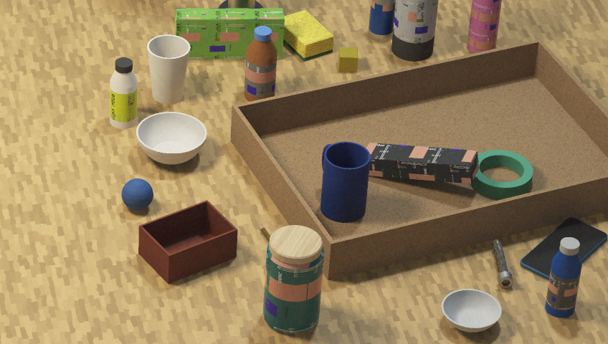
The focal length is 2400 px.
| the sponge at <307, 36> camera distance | 4.32 m |
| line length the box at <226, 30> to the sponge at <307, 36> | 0.15 m |
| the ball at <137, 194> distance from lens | 3.92 m |
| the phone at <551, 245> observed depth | 3.92 m |
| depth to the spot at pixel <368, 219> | 3.96 m |
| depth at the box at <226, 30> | 4.28 m |
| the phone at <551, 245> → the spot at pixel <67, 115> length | 0.87 m |
